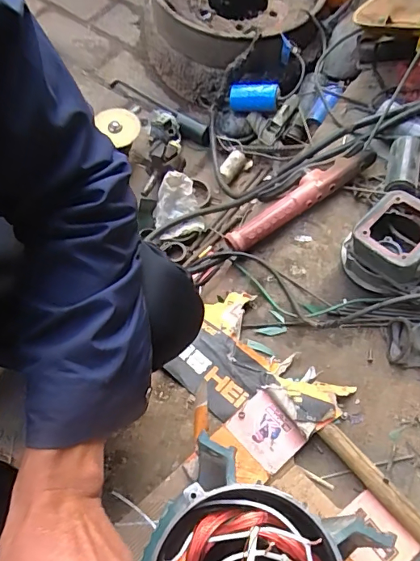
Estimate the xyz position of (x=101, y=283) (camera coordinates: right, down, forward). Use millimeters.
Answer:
(-81, 6, 339)

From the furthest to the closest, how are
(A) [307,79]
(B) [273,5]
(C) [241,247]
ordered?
1. (B) [273,5]
2. (A) [307,79]
3. (C) [241,247]

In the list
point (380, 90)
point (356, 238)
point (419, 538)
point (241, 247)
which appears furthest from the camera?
point (380, 90)

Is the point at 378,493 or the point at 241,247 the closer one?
the point at 378,493

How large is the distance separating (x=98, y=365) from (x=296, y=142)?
2.678ft

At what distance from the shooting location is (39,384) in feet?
1.050

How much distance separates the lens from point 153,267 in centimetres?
43.7

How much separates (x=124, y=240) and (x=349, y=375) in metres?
0.426

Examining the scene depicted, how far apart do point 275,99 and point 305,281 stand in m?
0.504

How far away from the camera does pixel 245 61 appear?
108.0cm

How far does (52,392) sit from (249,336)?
0.401 m

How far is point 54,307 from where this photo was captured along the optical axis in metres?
0.331

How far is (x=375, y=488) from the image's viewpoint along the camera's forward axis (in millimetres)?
542

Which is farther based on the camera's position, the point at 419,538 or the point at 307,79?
the point at 307,79

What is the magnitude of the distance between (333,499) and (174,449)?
221mm

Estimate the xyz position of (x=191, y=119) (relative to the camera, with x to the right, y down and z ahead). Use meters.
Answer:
(-0.044, -0.370, 1.140)

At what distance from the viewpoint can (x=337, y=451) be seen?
56.6 centimetres

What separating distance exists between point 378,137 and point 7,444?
0.839 m

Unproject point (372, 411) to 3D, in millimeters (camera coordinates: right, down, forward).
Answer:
(229, 188, 614)

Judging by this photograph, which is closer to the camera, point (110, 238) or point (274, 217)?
point (110, 238)

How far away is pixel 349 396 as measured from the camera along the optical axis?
24.48 inches

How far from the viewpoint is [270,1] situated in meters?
1.212

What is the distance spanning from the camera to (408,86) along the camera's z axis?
3.032 feet
